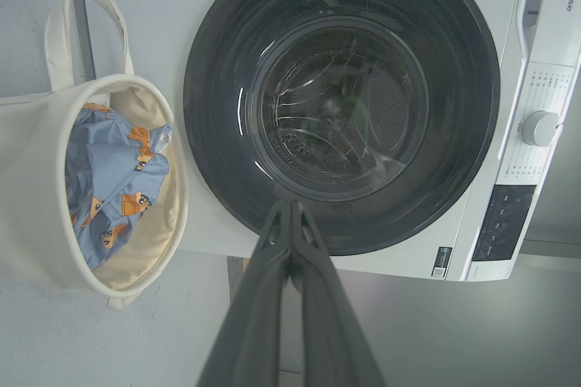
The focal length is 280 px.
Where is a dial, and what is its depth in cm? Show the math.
Pixel: (543, 124)
Edges: (523, 125), (560, 132)
Apparent size = sqrt((560 - 523)^2 + (132 - 125)^2) = 38 px
Physical size ≈ 6.4 cm
Distance = focal length * physical size / apparent size = 280 * 6.4 / 38 = 47.2 cm
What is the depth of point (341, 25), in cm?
44.2
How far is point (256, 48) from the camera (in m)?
0.455
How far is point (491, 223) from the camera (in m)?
0.501
